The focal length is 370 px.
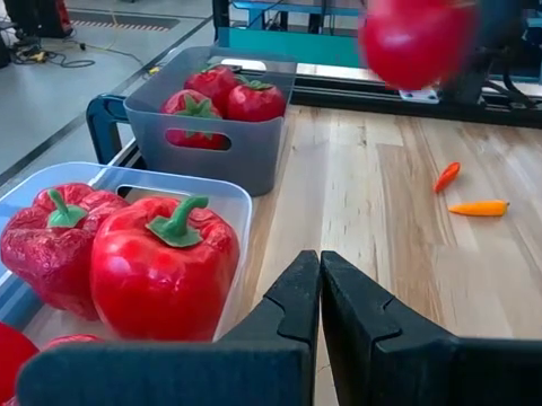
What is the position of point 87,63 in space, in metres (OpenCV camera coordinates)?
(-1.565, -1.192, 3.188)

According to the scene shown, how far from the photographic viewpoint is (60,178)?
9.32 inches

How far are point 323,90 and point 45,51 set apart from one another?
374.1 cm

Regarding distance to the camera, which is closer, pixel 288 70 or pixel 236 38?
pixel 288 70

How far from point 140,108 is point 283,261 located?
0.192 metres

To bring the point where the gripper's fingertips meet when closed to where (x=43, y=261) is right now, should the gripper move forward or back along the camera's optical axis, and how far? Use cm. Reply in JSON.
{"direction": "forward", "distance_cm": 8.3}

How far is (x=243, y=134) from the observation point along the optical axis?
305mm

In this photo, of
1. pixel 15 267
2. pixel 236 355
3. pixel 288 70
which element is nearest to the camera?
pixel 236 355

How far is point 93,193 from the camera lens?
228 millimetres

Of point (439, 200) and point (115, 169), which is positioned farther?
point (439, 200)

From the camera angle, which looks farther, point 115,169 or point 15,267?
point 115,169

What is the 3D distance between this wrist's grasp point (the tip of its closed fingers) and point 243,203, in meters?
0.114

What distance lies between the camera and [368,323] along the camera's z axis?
63mm

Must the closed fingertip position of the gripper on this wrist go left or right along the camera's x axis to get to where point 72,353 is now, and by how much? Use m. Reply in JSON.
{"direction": "left", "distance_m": 0.034}

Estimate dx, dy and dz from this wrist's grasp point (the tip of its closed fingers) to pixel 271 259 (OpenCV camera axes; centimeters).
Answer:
(-1.5, 2.5, 17.9)

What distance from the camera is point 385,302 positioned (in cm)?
7.0

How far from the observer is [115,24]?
407.8 cm

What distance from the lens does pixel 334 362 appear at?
0.275 feet

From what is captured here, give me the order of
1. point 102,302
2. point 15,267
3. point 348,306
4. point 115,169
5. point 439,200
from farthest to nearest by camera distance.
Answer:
point 439,200, point 115,169, point 15,267, point 102,302, point 348,306

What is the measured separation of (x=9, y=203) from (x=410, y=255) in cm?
27.7

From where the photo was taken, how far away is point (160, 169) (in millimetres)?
342

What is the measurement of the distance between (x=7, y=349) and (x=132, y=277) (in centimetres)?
5.2

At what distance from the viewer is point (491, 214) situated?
0.331 m

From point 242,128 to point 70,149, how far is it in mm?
2139

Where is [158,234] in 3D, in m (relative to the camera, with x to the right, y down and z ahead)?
(-0.055, 0.015, 0.184)

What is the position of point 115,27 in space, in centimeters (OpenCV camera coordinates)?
(-166.6, -188.9, 400.1)

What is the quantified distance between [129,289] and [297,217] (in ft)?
0.600
